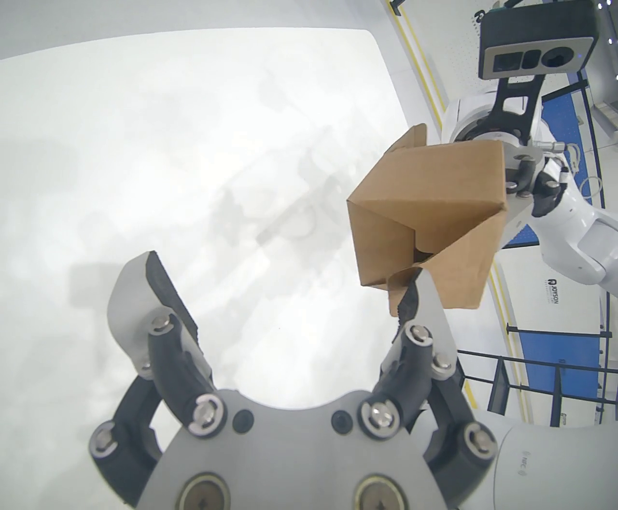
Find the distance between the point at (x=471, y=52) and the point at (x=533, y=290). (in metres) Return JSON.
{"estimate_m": 2.781}
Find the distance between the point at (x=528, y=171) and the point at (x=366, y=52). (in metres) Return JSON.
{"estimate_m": 0.506}
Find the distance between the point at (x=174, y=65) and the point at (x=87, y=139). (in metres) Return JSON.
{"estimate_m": 0.123}
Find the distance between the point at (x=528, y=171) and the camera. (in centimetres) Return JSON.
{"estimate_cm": 14.9}
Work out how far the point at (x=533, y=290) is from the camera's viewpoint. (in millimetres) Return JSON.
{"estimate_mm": 2732}
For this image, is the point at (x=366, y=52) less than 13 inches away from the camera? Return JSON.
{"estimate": false}
